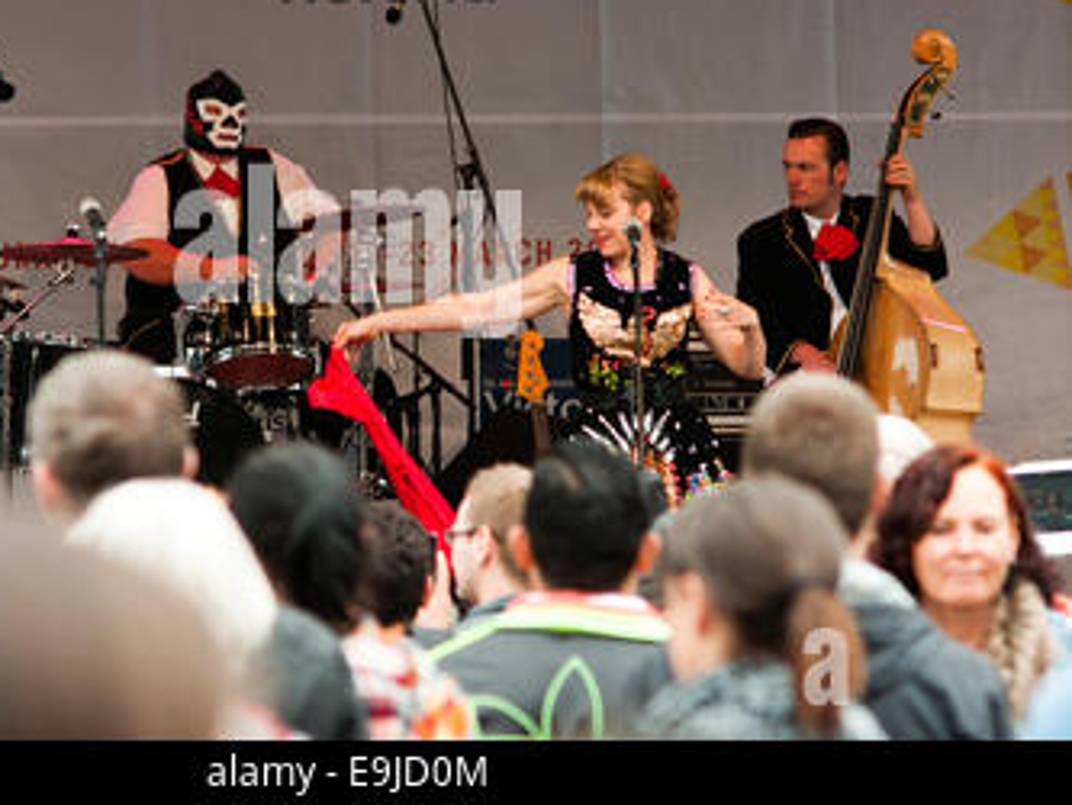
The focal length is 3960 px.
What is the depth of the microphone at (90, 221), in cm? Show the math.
Opposite edges: (87, 196), (98, 240)
Actual span across the line of sight ≈ 14.2 cm
Span in the image = sqrt((98 - 87)^2 + (240 - 196)^2) = 45 px
Distance = focal length * actual span / span in the image = 3960 * 14.2 / 45 = 1249.6 cm
